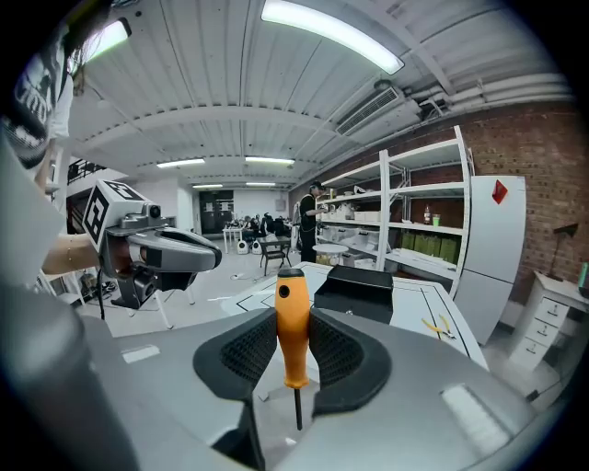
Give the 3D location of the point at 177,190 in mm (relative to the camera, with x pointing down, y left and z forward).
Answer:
(-1710, 4174, 3967)

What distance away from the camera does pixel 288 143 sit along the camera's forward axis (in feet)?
9.97

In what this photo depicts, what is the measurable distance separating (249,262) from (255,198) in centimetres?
319.0

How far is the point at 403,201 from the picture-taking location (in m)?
1.82

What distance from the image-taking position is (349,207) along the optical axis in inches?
98.74

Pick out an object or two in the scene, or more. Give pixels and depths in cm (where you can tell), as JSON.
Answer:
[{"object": "box", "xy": [356, 289], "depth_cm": 48.1}, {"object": "screwdriver", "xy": [293, 327]}]

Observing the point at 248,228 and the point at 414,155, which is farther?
the point at 248,228

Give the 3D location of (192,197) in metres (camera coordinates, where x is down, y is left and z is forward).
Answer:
(-1.768, 4.322, 5.050)

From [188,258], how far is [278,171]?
553.4cm

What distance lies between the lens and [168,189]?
3.82 m

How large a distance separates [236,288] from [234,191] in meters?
4.45

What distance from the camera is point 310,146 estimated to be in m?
3.17

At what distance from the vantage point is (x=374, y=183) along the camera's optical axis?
2.43 meters

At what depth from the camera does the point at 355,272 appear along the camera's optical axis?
550mm

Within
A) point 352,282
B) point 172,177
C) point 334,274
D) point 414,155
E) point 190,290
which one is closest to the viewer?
point 352,282

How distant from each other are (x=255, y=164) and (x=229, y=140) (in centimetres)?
151.5

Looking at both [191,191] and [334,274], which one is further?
[191,191]

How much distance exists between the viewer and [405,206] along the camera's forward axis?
180.8 cm
